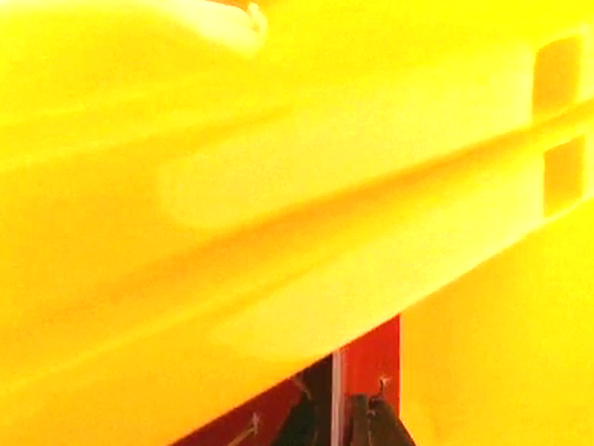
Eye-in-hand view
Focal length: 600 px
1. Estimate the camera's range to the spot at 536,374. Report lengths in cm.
10
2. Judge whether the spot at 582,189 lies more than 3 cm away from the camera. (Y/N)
Y.
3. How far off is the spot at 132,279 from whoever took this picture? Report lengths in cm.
3
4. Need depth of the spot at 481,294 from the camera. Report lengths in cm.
10
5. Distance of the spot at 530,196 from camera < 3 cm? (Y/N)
N.
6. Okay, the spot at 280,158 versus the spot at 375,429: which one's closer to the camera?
spot at 280,158
